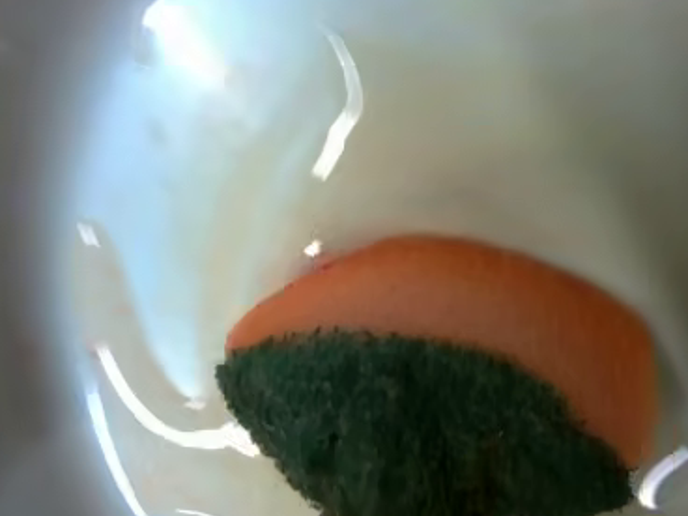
[request] Camera distance of the spot at pixel (503, 372)?
Options: 7.8 centimeters | 4.8 centimeters
[reply] 7.8 centimeters
[request] How far off is the spot at pixel (481, 488) from whoever took this picture?
Options: 7.6 centimeters | 12.4 centimeters
[reply] 7.6 centimeters
[request] Looking at this photo, would you say the spot at pixel (487, 292) is nearer to the camera than the spot at pixel (57, 453)?
Options: No | Yes
[reply] Yes
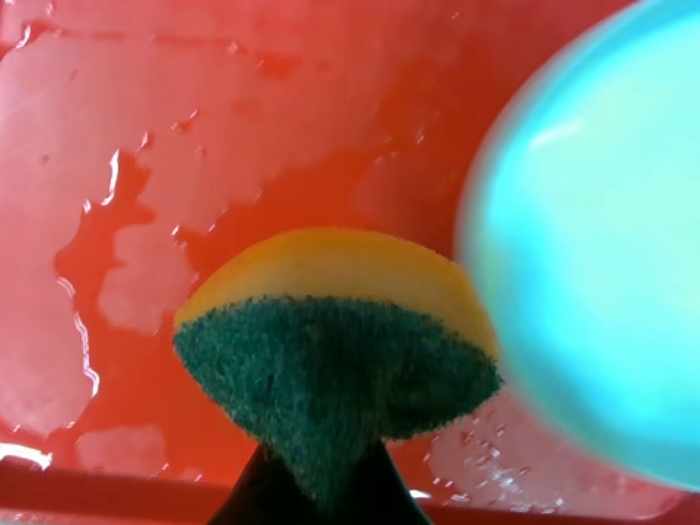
[request] Camera distance of the spot at pixel (358, 104)?
Options: 20.0 centimeters | 37.5 centimeters | 70.6 centimeters
[reply] 20.0 centimeters
[request] How far off is the spot at pixel (509, 150) from whoever took this picture?
Options: 21.5 centimeters | 46.2 centimeters
[reply] 21.5 centimeters
